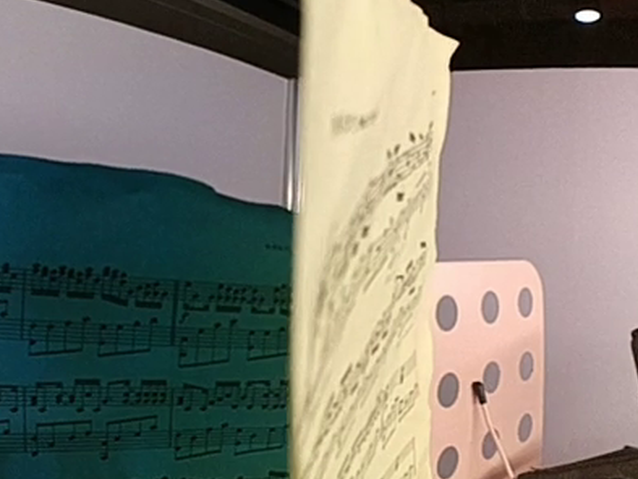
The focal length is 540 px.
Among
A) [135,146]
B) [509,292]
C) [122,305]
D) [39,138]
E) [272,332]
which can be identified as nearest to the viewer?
[122,305]

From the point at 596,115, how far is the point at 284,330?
61.7 centimetres

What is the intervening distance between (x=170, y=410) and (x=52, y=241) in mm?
73

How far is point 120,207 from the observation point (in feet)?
0.570

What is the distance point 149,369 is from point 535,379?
272 millimetres

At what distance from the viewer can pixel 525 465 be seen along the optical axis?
0.336m

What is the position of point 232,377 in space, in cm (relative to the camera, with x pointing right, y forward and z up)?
(-3.2, 19.6, -5.1)

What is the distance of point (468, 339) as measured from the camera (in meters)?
0.300

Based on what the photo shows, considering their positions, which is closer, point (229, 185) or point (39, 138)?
point (39, 138)

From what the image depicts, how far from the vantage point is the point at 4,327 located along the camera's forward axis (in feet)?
0.501

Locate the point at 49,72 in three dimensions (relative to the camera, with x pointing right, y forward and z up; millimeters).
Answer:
(-265, 478, 167)

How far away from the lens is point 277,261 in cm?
20.8

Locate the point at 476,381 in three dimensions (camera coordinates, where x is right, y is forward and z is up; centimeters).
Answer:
(9.2, 30.2, -8.2)

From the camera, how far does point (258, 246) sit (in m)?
0.204

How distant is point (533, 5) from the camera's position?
3.032 meters

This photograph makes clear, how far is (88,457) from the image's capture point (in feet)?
0.550

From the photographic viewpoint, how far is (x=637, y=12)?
266.3 cm

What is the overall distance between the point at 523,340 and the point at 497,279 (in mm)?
52

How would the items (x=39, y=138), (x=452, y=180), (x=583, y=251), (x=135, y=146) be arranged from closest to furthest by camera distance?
(x=39, y=138)
(x=135, y=146)
(x=583, y=251)
(x=452, y=180)

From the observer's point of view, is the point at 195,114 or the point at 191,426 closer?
the point at 191,426

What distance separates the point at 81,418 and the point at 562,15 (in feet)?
11.467

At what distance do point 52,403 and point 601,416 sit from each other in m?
0.695

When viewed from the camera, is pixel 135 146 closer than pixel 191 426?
No
